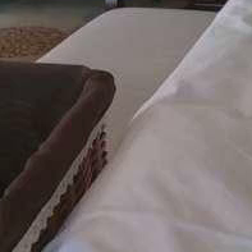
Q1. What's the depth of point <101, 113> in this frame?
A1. 51.0 cm

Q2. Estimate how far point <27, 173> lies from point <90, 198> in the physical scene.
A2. 5.2 cm

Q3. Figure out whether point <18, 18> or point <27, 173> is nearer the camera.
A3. point <27, 173>

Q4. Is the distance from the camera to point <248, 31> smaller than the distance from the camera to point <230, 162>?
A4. no

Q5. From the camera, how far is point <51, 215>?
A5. 40.6 cm

